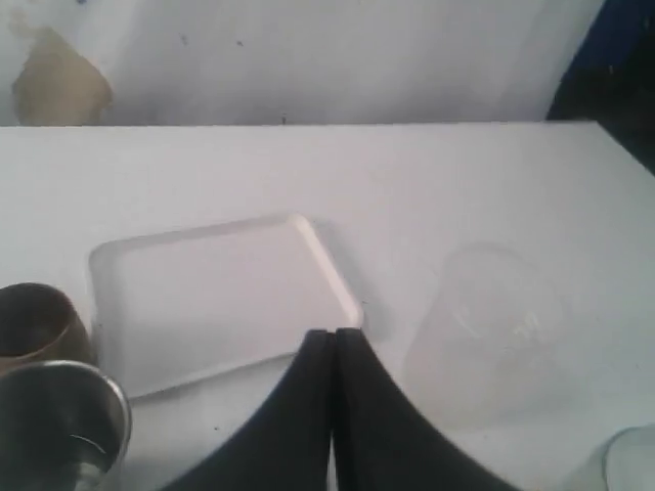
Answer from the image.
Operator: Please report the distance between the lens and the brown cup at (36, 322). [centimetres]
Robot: 39.3
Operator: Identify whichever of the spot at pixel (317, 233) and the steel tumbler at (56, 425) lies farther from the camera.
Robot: spot at pixel (317, 233)
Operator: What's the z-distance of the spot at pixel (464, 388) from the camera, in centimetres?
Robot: 47.0
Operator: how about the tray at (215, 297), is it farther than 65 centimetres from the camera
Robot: no
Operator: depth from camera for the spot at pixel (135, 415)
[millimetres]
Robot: 405
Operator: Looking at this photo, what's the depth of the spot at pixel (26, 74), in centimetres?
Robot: 64.3
